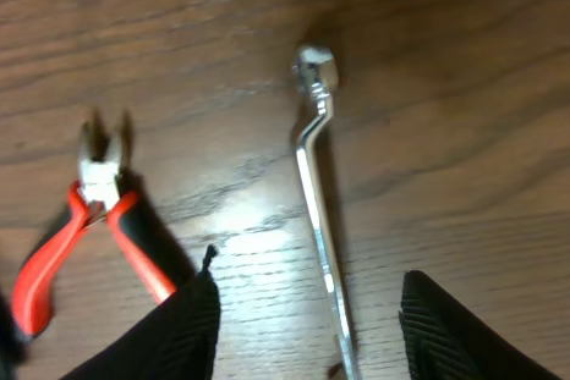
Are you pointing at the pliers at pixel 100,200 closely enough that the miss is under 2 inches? No.
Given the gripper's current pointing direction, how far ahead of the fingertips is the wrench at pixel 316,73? 6.0 centimeters.
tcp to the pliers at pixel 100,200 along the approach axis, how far 5.7 centimeters.
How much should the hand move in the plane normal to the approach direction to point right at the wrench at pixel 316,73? Right 0.2 centimeters, up 4.2 centimeters.
